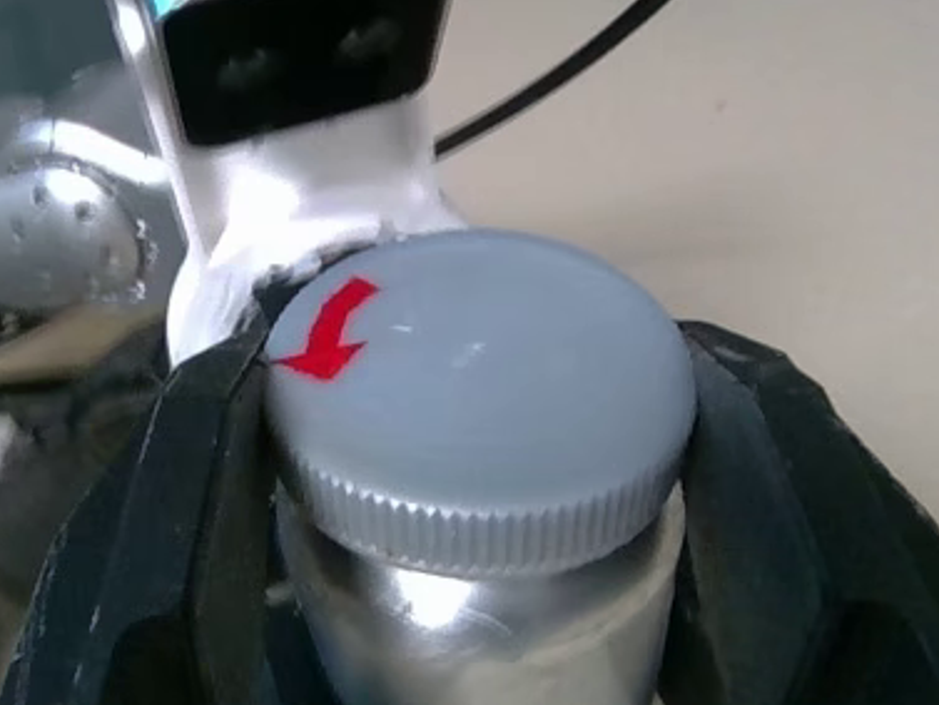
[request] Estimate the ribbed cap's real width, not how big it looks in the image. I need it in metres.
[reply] 0.048m.
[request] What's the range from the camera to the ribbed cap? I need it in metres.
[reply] 0.113m.
